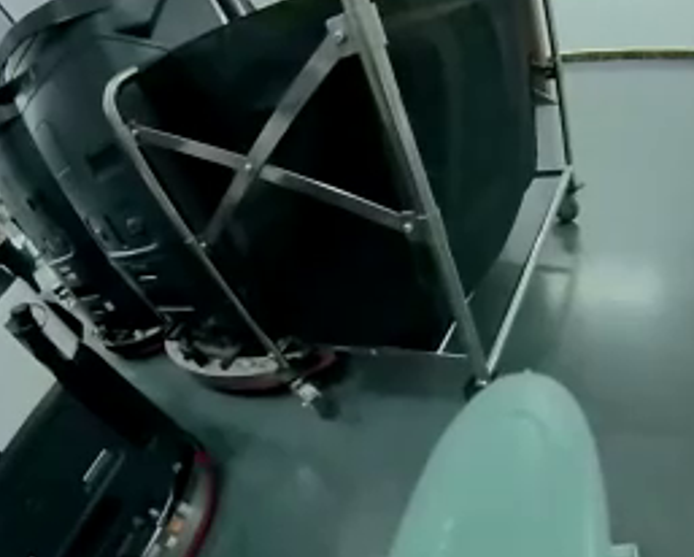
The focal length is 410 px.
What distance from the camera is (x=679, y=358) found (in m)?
0.656

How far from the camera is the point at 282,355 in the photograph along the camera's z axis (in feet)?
3.095

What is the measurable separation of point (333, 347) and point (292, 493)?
34.3 centimetres

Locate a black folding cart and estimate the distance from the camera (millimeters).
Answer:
[390, 139], 436 millimeters

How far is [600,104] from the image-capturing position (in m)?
2.032

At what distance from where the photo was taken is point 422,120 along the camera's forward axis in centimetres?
50.2

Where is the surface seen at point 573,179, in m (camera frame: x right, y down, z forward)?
(0.647, -0.315, 1.081)

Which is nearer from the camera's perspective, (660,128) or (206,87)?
(206,87)

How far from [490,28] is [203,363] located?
1092 mm

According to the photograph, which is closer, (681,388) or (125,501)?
(681,388)

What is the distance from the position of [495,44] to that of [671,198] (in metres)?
0.946

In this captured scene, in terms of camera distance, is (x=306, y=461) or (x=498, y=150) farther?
(x=306, y=461)

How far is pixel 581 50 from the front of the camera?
2.970m

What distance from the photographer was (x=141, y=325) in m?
1.550

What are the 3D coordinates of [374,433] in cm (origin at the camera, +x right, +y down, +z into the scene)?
(5.0, 35.0, 89.2)

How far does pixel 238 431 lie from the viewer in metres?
1.088

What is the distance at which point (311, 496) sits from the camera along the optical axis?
832 millimetres

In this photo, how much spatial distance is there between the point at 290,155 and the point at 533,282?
77.4 cm
